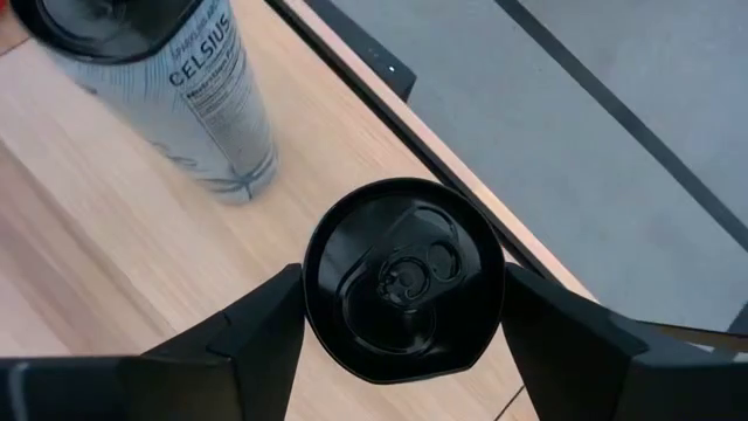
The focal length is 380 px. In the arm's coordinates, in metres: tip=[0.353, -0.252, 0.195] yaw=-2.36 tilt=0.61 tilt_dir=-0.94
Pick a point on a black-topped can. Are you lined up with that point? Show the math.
Black-topped can: pixel (403, 281)
Spot straight below the gripper: (409, 277)
Gap right in the picture ≈ -0.004 m
Gap up in the picture ≈ -0.001 m
Picture right, in the arm's axes = (cos(yaw), sin(yaw)) = (cos(-2.36), sin(-2.36)) = (-0.710, -0.704)
Picture up, in the arm's axes = (-sin(yaw), cos(yaw)) = (0.704, -0.710)
Move = gap right * picture right + gap up * picture up = -0.004 * (-0.710, -0.704) + (-0.001) * (0.704, -0.710) = (0.002, 0.004) m
Goal = tip + move = (0.353, -0.252) + (0.002, 0.004) = (0.355, -0.248) m
Length of the move = sqrt(0.002^2 + 0.004^2) = 0.004 m
Lined up (within 0.02 m)? 0.004 < 0.02, so yes
